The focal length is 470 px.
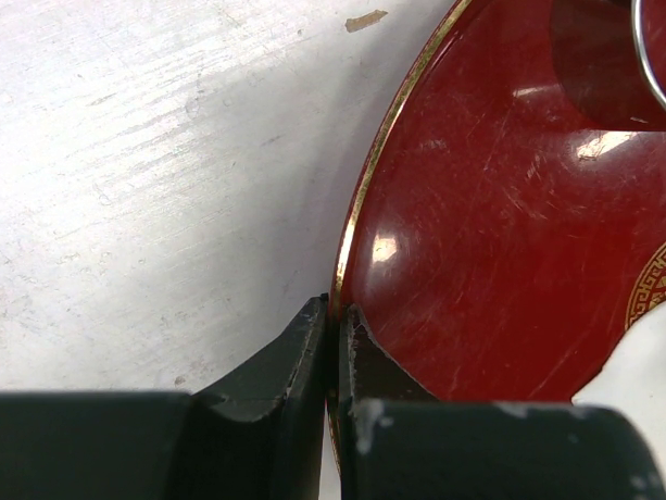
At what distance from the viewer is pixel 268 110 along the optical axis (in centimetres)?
13.2

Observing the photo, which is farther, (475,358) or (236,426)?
(475,358)

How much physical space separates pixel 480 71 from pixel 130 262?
0.384ft

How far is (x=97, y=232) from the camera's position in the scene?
0.439 ft

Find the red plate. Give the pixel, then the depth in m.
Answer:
[501, 241], 0.155 m

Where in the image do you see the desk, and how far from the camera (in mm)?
(89, 176), 130 mm

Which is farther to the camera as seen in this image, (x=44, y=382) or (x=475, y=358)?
(x=475, y=358)

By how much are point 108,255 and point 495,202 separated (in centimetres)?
11.9

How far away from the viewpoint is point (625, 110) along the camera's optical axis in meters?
0.14

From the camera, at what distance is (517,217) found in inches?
6.05

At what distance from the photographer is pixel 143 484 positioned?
0.03 m

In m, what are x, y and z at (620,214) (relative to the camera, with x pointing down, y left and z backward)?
(-0.012, -0.100, -0.159)

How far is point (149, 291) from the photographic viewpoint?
141 mm

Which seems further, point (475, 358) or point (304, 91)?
point (475, 358)

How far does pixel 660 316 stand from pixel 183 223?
176 millimetres

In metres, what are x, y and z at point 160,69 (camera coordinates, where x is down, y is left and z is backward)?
(-0.048, 0.045, -0.126)

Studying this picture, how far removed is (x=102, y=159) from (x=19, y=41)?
33 millimetres

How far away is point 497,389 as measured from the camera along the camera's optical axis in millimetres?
171

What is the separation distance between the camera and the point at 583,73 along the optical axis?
0.452 feet
